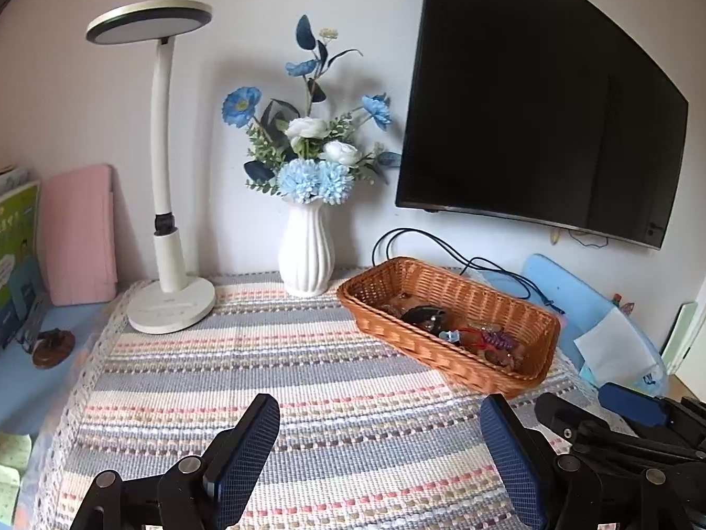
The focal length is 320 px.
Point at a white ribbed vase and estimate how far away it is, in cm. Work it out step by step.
Pixel: (305, 253)
Endpoints: (280, 248), (333, 248)
Span in the image = 333 - 280 = 53 px
Physical span ≈ 8.4 cm
Depth = focal length * physical span / span in the image = 320 * 8.4 / 53 = 50.7 cm
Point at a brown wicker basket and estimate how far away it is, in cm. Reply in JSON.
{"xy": [376, 286], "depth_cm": 49.7}
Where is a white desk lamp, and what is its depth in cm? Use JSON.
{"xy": [177, 300], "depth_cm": 44.0}
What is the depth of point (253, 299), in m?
0.498
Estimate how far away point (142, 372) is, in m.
0.325
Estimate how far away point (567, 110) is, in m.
0.461
